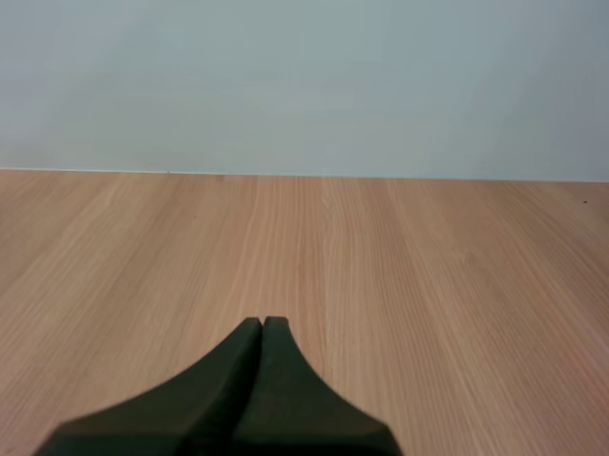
Which of these is closer to the viewer: pixel (482,351) or pixel (322,411)?
pixel (322,411)
Estimate, in the real 3D scene, the distance from pixel (309,342) to pixel (502,36). Roughly is fine. Spell it out.
thirty-eight centimetres
Give me the range from the camera to pixel (407,153). Roughly is fine. Spell it out.
forty-seven centimetres
Compute the depth of pixel (116,221) in camera coordinates. Roughly is fine. Spell it out.
thirty-nine centimetres
